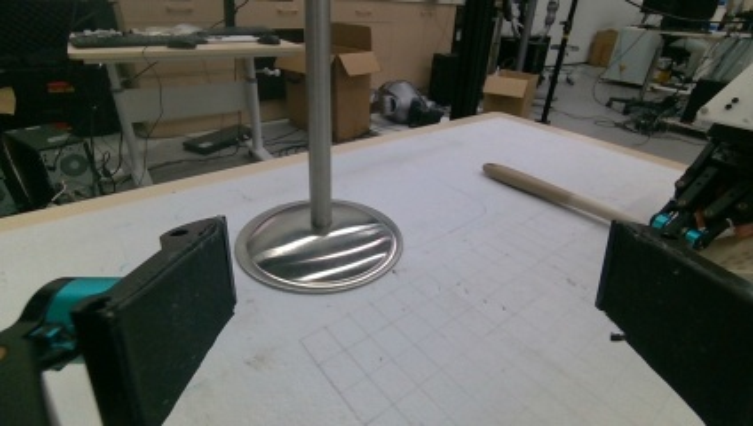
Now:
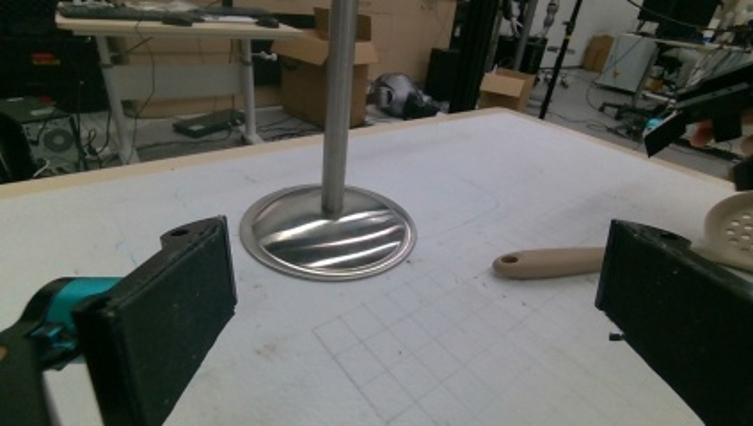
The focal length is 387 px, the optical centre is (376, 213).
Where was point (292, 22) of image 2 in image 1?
[292, 37]
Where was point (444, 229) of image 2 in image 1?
[431, 238]
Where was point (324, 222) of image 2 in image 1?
[313, 238]
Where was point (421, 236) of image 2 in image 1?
[407, 247]
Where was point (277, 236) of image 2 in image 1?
[269, 254]
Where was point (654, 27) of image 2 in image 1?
[659, 19]
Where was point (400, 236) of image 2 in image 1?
[386, 248]
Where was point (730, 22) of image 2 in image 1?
[738, 8]
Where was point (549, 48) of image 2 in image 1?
[552, 46]
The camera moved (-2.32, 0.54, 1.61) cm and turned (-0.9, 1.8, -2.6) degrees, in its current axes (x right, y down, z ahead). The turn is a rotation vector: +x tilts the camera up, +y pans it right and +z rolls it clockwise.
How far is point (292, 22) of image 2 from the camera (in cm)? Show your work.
In image 1: (292, 37)
Lens distortion: small
Without the rotation = (292, 37) rotated by (0.9, -1.8, 2.6) degrees = (287, 24)
Disparity in x = 287 - 292 = -5 px, too small to triangulate
Depth ≈ 244.5 cm
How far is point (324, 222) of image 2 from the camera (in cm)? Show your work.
In image 1: (313, 238)
Lens distortion: small
Without the rotation = (313, 238) rotated by (0.9, -1.8, 2.6) degrees = (300, 229)
Disparity in x = 300 - 324 = -24 px
Pixels from centre = 300 - 376 = -76 px
Depth = (focal length * move right - pixels from centre * move ahead) / disparity = (387 * (-2.32) - (-76) * 1.61) / (-24) = (-897.84 - (-122.36)) / (-24) = -775.48 / (-24) = 32.3 cm
